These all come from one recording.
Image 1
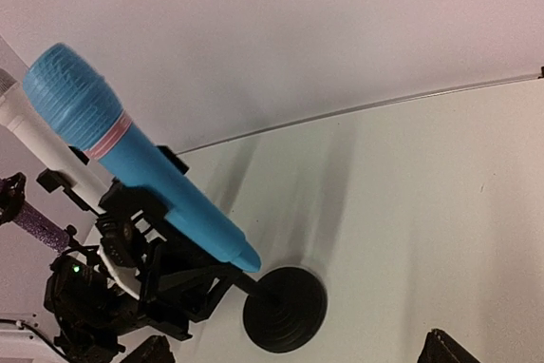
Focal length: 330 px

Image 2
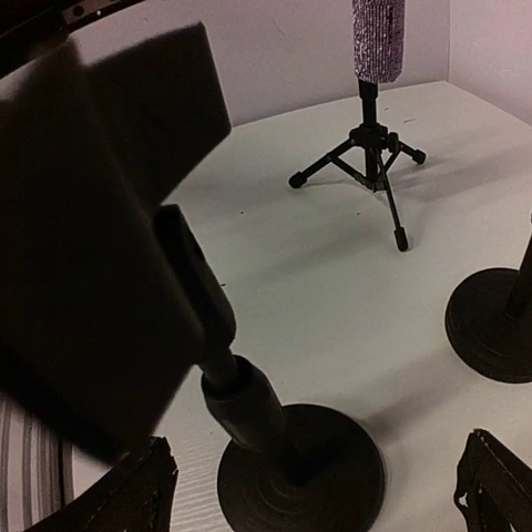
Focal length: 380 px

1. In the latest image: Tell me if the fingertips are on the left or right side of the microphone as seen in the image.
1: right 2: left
2
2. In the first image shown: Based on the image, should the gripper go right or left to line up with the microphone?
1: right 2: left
2
